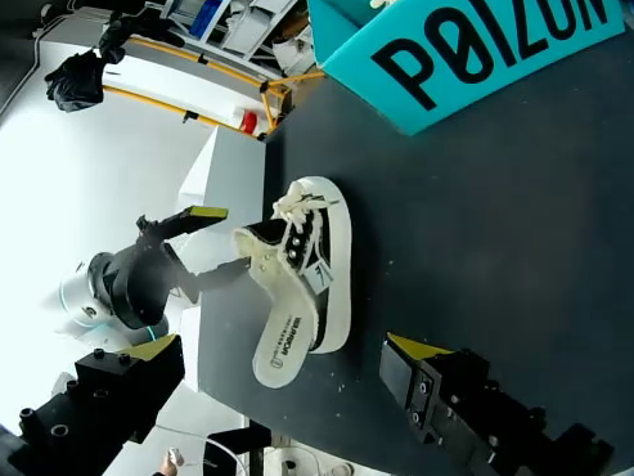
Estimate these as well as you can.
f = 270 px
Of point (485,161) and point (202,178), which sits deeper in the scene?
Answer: point (202,178)
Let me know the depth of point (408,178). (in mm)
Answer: 318 millimetres
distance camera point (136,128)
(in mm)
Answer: 1632 millimetres
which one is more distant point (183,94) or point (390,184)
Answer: point (183,94)
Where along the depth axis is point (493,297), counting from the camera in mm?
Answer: 208 millimetres
